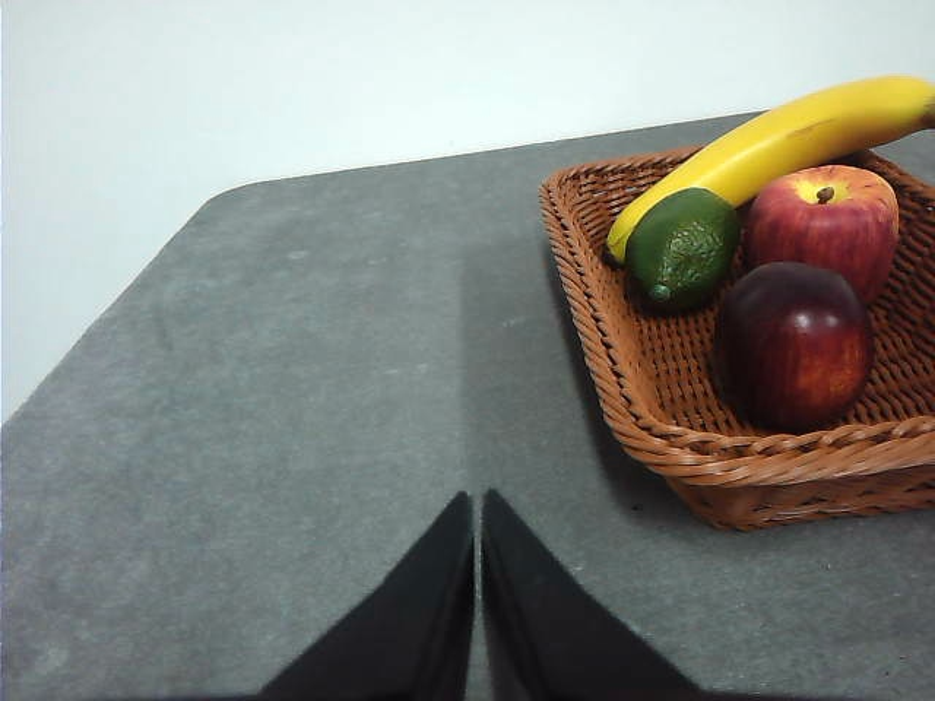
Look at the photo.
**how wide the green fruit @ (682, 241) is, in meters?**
About 0.053 m

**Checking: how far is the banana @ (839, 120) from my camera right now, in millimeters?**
About 369 mm

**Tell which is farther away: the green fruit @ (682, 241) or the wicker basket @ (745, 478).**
The green fruit

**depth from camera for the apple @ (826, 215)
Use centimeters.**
About 30.6 cm

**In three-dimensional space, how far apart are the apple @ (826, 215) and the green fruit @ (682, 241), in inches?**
About 2.6 in

